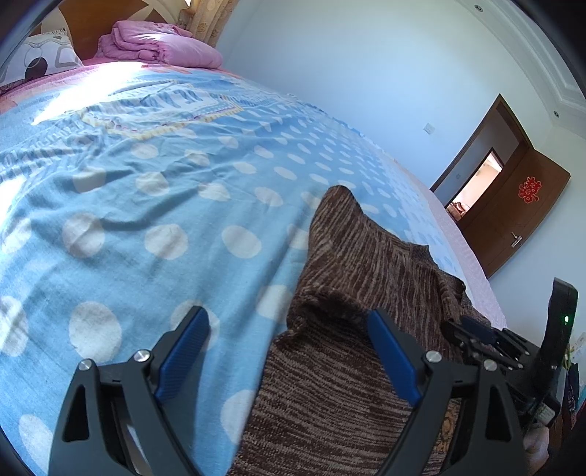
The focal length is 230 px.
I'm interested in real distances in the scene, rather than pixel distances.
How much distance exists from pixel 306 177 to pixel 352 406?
0.277 metres

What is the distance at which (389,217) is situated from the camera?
0.337m

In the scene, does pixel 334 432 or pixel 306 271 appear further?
pixel 306 271

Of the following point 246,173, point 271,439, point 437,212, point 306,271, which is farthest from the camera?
point 437,212

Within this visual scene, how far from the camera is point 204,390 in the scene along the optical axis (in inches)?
3.35

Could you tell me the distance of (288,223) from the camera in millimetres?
205

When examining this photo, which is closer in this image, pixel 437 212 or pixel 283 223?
pixel 283 223

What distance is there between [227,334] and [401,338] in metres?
0.087

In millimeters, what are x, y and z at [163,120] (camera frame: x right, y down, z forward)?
(-163, -172, 229)

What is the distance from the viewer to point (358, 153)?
60.4cm

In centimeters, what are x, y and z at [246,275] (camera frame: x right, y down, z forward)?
(-2.6, 1.7, 14.5)

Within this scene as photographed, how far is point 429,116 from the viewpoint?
1589 millimetres

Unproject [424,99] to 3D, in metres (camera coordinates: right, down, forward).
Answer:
(1.345, -1.459, 1.502)

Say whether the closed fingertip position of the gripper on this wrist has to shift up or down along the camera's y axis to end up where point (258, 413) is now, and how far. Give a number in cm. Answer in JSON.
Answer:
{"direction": "down", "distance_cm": 4.3}

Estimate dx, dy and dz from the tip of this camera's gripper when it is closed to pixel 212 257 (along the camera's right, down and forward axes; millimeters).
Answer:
(-48, -29, 11)

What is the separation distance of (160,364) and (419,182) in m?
1.354

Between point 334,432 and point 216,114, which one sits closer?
point 334,432

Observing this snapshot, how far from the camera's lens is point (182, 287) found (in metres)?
0.117

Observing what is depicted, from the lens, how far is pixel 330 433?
87 mm

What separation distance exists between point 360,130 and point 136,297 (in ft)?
7.462

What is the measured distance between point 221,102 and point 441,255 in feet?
1.767

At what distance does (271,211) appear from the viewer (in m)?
0.207

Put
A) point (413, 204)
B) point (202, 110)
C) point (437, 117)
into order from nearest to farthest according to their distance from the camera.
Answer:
point (202, 110) < point (413, 204) < point (437, 117)

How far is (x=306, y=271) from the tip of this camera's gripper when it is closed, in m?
0.032

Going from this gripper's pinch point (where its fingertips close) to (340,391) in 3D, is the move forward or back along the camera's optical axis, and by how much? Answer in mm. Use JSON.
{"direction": "back", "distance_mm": 22}

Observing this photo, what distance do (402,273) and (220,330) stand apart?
0.195 metres

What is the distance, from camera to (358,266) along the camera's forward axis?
0.185m
